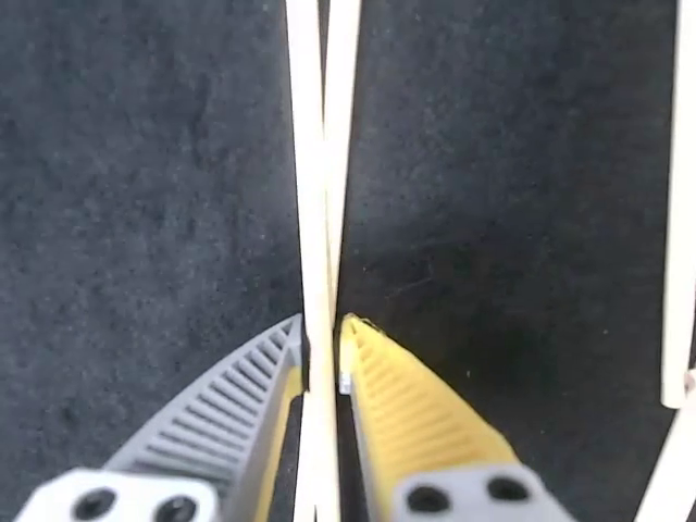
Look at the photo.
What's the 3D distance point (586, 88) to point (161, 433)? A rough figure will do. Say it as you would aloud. Five inches.
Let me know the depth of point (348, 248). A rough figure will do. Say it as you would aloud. Six inches.
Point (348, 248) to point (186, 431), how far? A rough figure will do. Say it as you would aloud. Three inches.
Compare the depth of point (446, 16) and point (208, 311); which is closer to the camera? Point (446, 16).
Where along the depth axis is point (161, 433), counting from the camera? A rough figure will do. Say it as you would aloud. Three inches.
